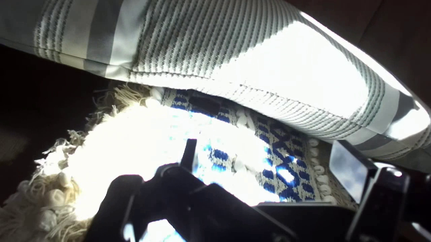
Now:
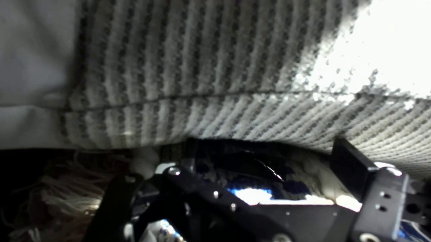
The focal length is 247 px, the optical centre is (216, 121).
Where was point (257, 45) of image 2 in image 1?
[198, 60]
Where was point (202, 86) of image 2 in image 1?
[176, 71]
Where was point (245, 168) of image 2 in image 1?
[202, 105]
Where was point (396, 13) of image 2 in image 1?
[260, 56]
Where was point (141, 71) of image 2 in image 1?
[156, 63]
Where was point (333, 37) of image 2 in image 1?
[228, 62]
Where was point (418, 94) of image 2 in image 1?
[266, 89]
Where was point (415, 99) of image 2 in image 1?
[265, 91]
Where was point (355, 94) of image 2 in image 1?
[239, 84]
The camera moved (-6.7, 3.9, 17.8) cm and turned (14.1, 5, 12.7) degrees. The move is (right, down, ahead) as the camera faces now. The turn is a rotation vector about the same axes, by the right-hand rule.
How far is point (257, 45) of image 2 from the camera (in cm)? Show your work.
In image 1: (198, 60)
Lens distortion: small
Without the rotation = (198, 60) rotated by (-14.1, -5, -12.7) degrees = (171, 129)
Disparity in x = 171 - 257 = -86 px
Pixels from centre = 171 - 216 = -45 px
Depth = (focal length · move right - pixels from centre · move ahead) / disparity = (247 · (-6.7) - (-45) · 17.8) / (-86) = (-1654.9 - (-801)) / (-86) = -853.9 / (-86) = 9.9 cm
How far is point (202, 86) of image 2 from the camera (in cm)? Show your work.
In image 1: (176, 71)
Lens distortion: small
Without the rotation = (176, 71) rotated by (-14.1, -5, -12.7) degrees = (151, 144)
Disparity in y = 144 - 86 = 58 px
Pixels from centre = 144 - 121 = 23 px
Depth = (focal length · move down - pixels from centre · move ahead) / disparity = (247 · 3.9 - 23 · 17.8) / 58 = (963.3 - 409.4) / 58 = 553.9 / 58 = 9.5 cm
